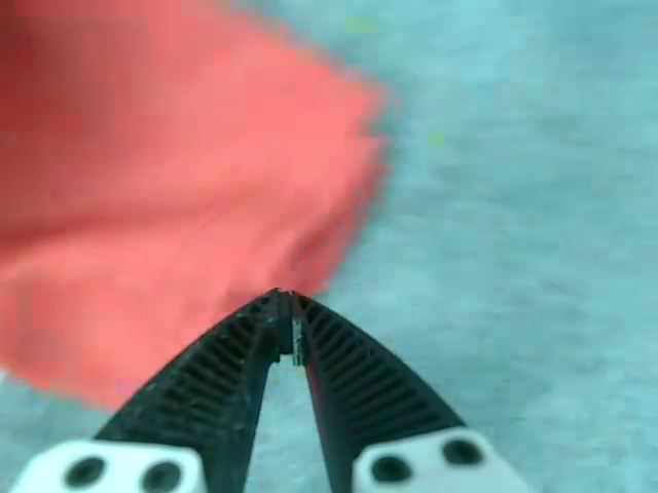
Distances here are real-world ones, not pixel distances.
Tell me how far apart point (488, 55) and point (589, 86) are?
0.149 ft

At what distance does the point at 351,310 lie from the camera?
200 millimetres

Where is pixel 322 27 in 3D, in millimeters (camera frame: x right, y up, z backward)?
(0, 79, -174)

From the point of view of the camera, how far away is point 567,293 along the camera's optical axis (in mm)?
212

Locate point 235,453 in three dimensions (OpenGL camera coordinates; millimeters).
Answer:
(-16, -39, -85)

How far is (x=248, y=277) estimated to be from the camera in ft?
0.624

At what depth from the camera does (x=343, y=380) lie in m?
0.099

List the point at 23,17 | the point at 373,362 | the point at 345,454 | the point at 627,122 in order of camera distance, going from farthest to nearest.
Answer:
1. the point at 627,122
2. the point at 23,17
3. the point at 373,362
4. the point at 345,454

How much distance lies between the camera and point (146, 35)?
0.542 feet

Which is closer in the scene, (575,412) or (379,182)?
(379,182)

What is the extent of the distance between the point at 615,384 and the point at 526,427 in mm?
48

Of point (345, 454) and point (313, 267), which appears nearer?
point (345, 454)

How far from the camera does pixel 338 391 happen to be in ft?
0.314

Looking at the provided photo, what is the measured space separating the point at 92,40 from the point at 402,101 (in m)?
0.115

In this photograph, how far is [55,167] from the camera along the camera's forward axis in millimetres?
171

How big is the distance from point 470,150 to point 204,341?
136 mm

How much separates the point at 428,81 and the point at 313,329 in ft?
0.382

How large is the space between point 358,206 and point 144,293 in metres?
0.092

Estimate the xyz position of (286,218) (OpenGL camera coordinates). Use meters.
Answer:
(-0.015, 0.009, -0.187)

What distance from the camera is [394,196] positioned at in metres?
0.192

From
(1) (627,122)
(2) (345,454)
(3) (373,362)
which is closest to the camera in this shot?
(2) (345,454)

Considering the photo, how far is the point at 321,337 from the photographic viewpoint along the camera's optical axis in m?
0.114
